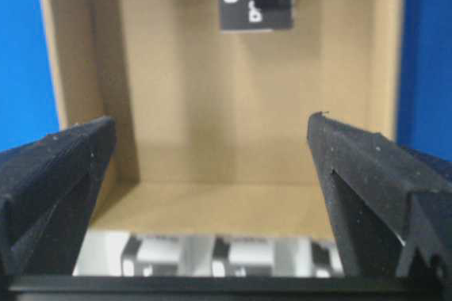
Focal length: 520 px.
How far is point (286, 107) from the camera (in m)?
0.401
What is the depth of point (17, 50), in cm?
41.7
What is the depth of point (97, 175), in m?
0.141
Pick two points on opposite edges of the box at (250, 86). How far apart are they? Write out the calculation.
Real size ≈ 22.3 cm
Endpoints: (56, 99), (397, 77)
Size in pixels = sqrt((397 - 56)^2 + (99 - 77)^2) = 342 px
